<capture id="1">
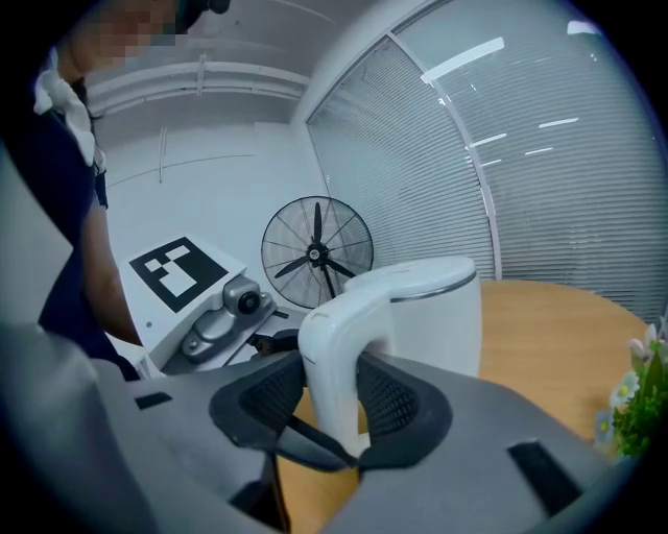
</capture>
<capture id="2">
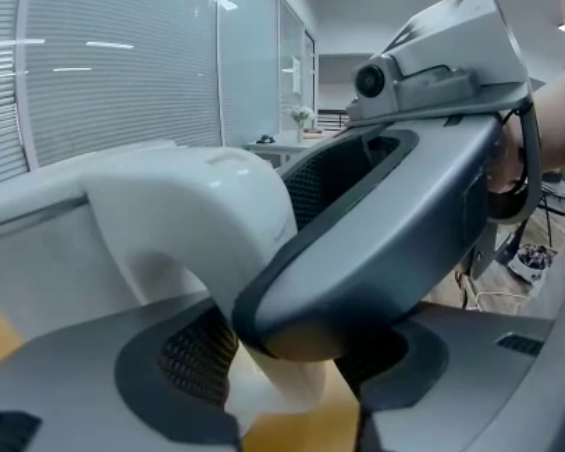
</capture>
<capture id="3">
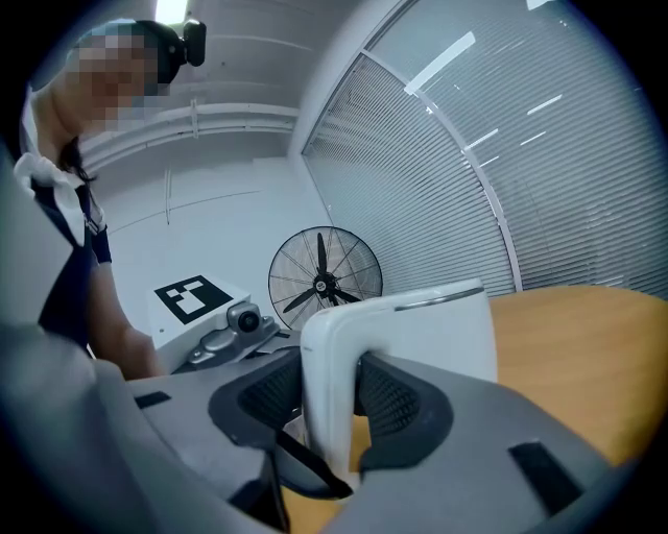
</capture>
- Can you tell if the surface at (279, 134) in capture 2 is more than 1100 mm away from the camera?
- Yep
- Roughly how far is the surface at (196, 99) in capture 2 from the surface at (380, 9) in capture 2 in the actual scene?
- Approximately 3695 mm
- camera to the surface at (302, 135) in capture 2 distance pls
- Approximately 1515 mm
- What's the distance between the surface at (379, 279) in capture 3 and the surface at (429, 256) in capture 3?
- Approximately 313 mm
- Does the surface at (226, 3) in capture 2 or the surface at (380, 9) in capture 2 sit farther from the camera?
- The surface at (380, 9) in capture 2
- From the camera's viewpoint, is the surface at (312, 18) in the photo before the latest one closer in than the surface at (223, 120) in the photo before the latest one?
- Nope
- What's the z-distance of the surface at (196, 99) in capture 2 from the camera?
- Approximately 940 mm
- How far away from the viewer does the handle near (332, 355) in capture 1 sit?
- Approximately 79 mm
